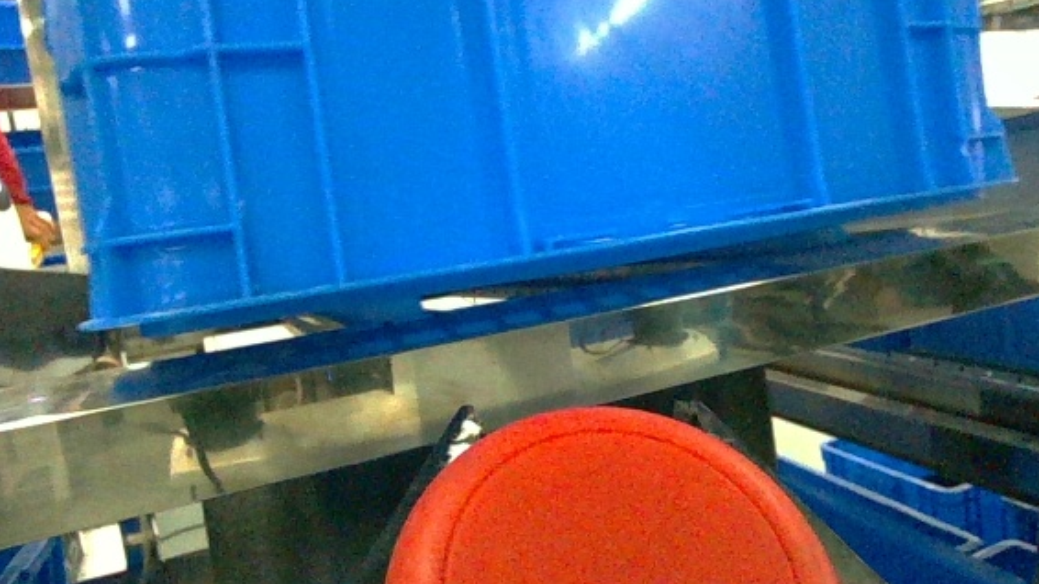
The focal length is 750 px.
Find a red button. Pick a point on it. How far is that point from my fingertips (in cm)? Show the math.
Where the fingertips would meet: at (578, 428), depth ≈ 10.0 cm
Red button: at (617, 561), depth ≈ 6.5 cm
Ahead = object depth - fingertip depth = 6.5 - 10.0 = -3.5 cm
Right of the fingertips ≈ 0.0 cm
Down from the fingertips ≈ 0.4 cm
Distance = √(ahead² + right² + down²) = √((-3.5)² + 0.0² + 0.4²) = 3.5 cm
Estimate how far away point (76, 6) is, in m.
0.215
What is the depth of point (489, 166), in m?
0.255
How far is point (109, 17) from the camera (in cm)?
21.6
